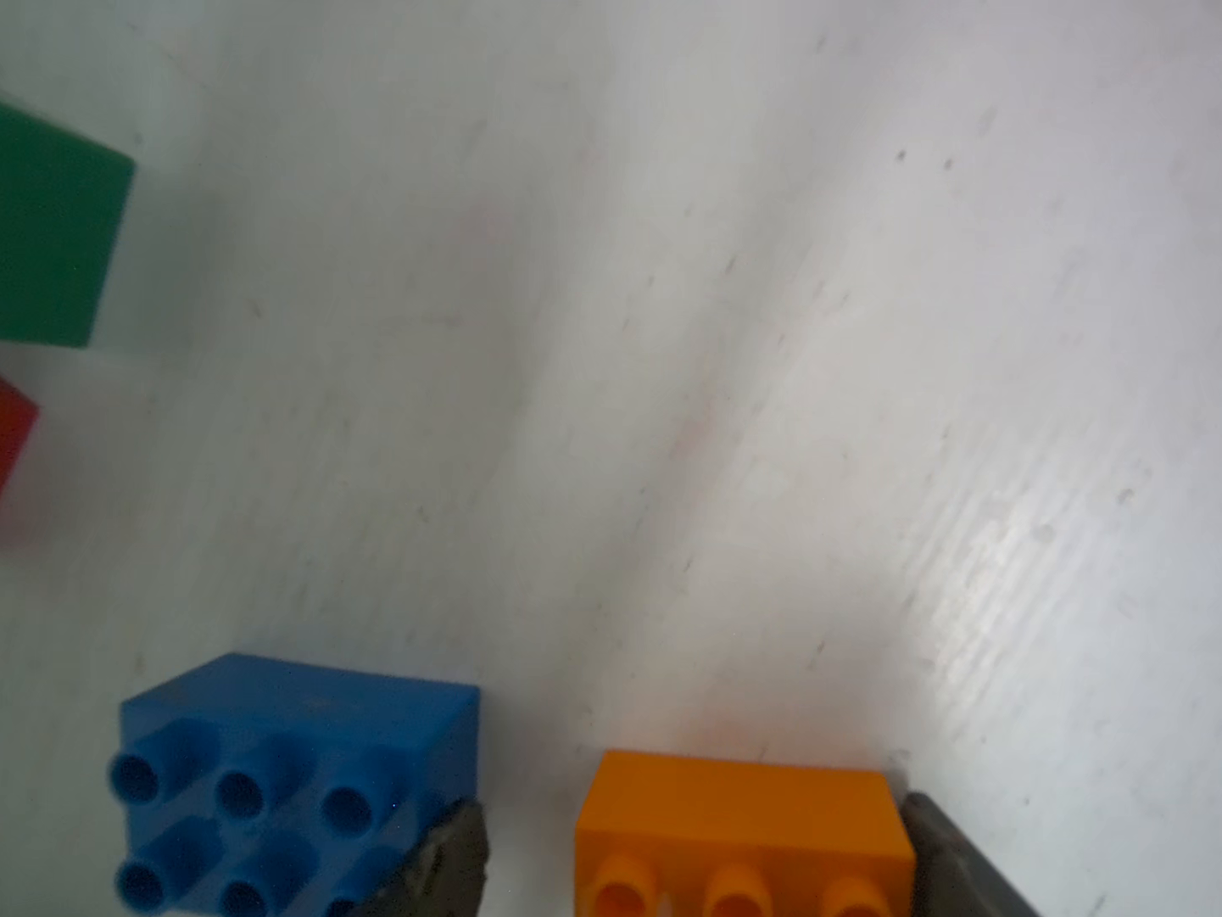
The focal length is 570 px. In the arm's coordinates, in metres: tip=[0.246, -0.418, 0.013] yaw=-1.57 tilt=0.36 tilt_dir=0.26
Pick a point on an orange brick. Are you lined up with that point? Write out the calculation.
Orange brick: at (740, 838)
Spot straight below the gripper: (695, 824)
Error right in the image ≈ 0.007 m
Error up in the image ≈ 0.009 m (measured in the arm's xy plane; from this camera angle, the point appears below the landing spot)
Image right, in the arm's axes = (cos(yaw), sin(yaw)) = (cos(-1.57), sin(-1.57)) = (0.001, -1.000)
Image up, in the arm's axes = (-sin(yaw), cos(yaw)) = (1.000, 0.001)
Move = error right · image right + error up · image up = 0.007 · (0.001, -1.000) + 0.009 · (1.000, 0.001) = (0.009, -0.007) m
Target = tip + move = (0.246, -0.418) + (0.009, -0.007) = (0.255, -0.425) m
Distance to move = √(0.009² + (-0.007)²) = 0.011 m
Lined up (within 0.02 m)? 0.011 < 0.02, so yes
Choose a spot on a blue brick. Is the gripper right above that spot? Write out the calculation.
Blue brick: at (287, 794)
Spot straight below the gripper: (695, 824)
Error right in the image ≈ -0.058 m
Error up in the image ≈ 0.012 m
Image right, in the arm's axes = (cos(yaw), sin(yaw)) = (cos(-1.57), sin(-1.57)) = (0.001, -1.000)
Image up, in the arm's axes = (-sin(yaw), cos(yaw)) = (1.000, 0.001)
Move = error right · image right + error up · image up = -0.058 · (0.001, -1.000) + 0.012 · (1.000, 0.001) = (0.012, 0.058) m
Target = tip + move = (0.246, -0.418) + (0.012, 0.058) = (0.258, -0.360) m
Distance to move = √(0.012² + 0.058²) = 0.059 m
Lined up (within 0.02 m)? 0.059 ≥ 0.02, so no
